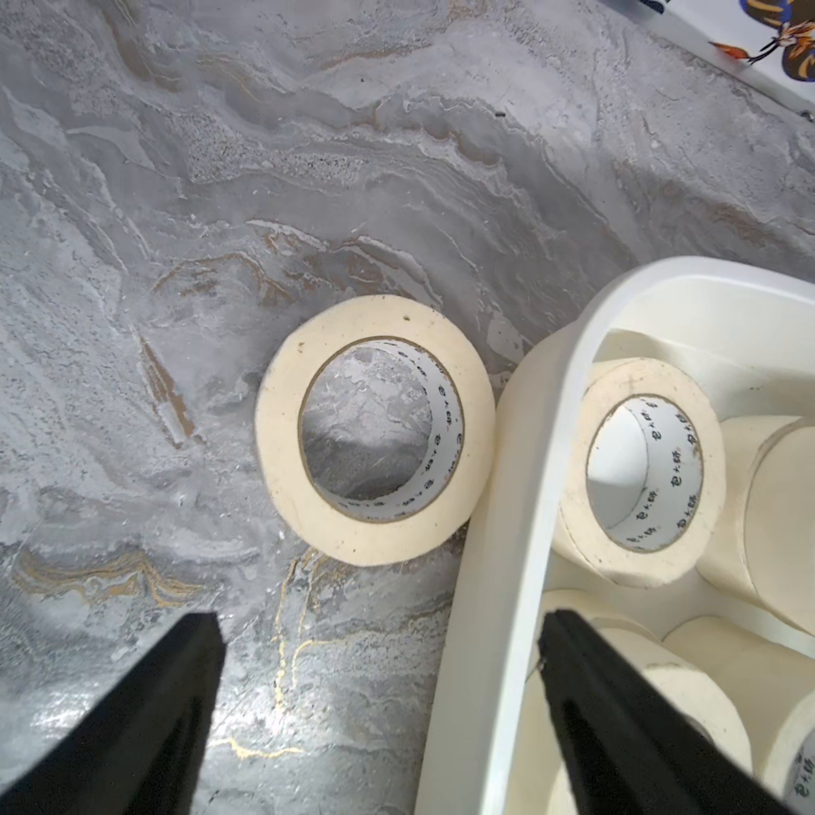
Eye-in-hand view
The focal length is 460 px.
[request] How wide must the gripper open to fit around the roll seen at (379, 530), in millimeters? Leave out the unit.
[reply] 111
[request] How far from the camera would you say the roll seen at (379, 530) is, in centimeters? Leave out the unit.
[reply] 20.6
